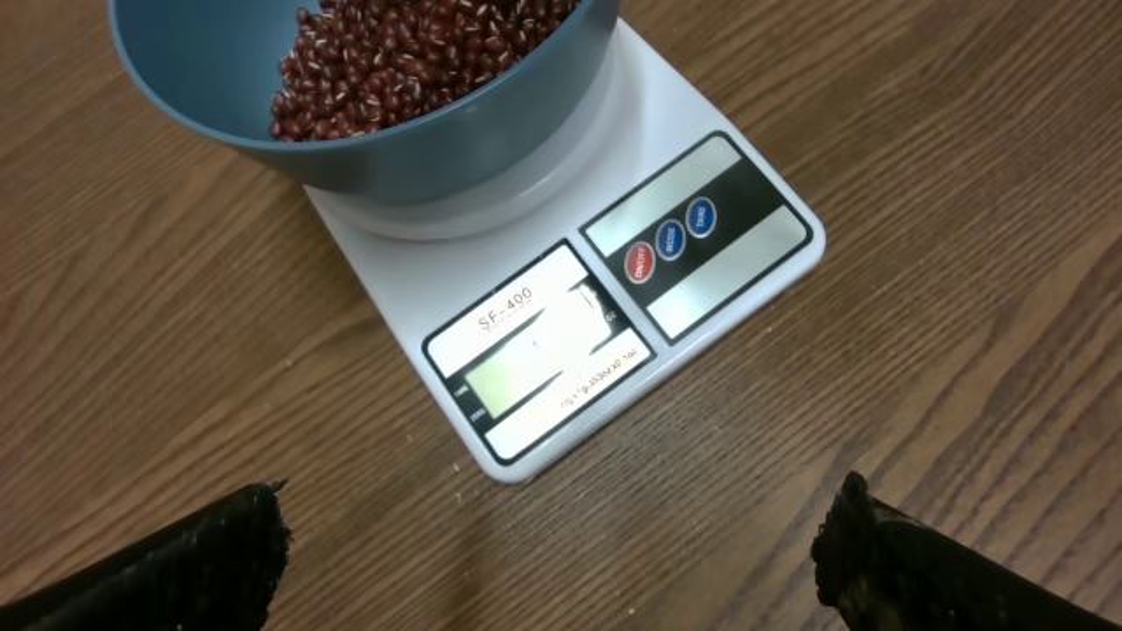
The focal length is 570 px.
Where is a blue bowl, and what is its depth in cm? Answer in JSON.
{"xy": [200, 46], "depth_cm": 19.9}
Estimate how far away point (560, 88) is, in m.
0.167
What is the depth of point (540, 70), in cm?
14.7
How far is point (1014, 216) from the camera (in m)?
0.212
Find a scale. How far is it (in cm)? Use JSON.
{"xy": [579, 272], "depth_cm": 21.1}
